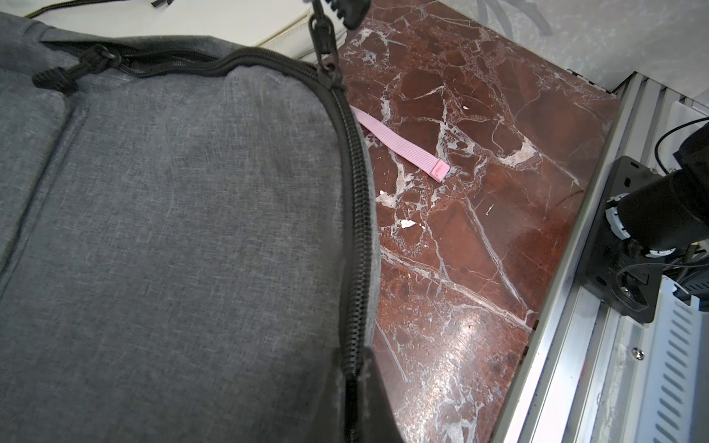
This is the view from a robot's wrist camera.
* **camera depth of point (243, 173):** 13 centimeters
* **point (477, 34) camera distance:** 43 centimeters
* **point (62, 274) depth estimate:** 12 centimeters
* **farther from lens, point (480, 416) or point (574, 266):** Point (574, 266)
* **point (477, 34) ↔ point (243, 173) distance:** 49 centimeters
* **point (639, 284) z distance from camera:** 25 centimeters
* **distance from point (480, 416) to point (574, 266):** 18 centimeters
